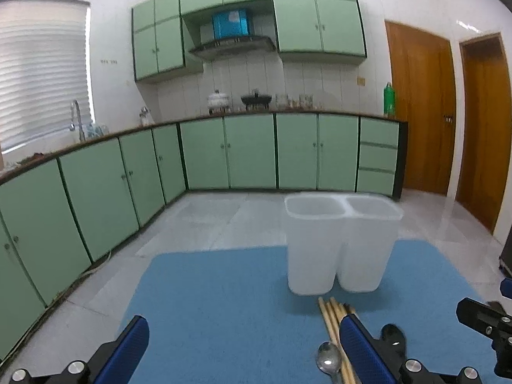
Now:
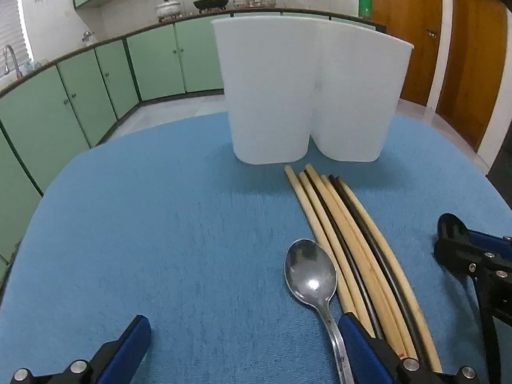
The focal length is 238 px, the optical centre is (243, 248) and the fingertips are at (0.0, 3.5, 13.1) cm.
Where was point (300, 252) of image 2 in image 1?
[323, 347]
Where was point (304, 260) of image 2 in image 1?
[325, 351]
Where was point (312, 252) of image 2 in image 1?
[329, 347]
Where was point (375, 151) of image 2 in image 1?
[376, 283]
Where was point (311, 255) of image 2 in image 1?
[329, 348]
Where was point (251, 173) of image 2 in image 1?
[298, 301]
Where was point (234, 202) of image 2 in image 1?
[287, 319]
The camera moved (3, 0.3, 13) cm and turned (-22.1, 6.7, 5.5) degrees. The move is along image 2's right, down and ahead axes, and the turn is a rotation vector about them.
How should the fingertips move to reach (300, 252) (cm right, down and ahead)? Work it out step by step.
Match in image 1: (323, 347)
Lens distortion: too large to triangulate
Depth ~ 12.5 cm
Right of the camera = (x - centre x) * depth / focal length = (300 - 243) * 12.5 / 238 = 3.0 cm
Down from the camera = (y - centre y) * depth / focal length = (252 - 248) * 12.5 / 238 = 0.2 cm
Offset = (right, down, depth) - fingertips = (3.0, 0.2, 12.5) - (0.0, 3.5, 13.1) = (3.0, -3.3, -0.6) cm
Between the fingers? no
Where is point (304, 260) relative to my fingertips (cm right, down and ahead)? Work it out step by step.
Match in image 1: (325, 351)
Lens distortion: too large to triangulate
Depth ~ 12.2 cm
Right of the camera = (x - centre x) * depth / focal length = (304 - 243) * 12.2 / 238 = 3.1 cm
Down from the camera = (y - centre y) * depth / focal length = (260 - 248) * 12.2 / 238 = 0.6 cm
Offset = (right, down, depth) - fingertips = (3.1, 0.6, 12.2) - (0.0, 3.5, 13.1) = (3.1, -2.9, -0.9) cm
Between the fingers? no
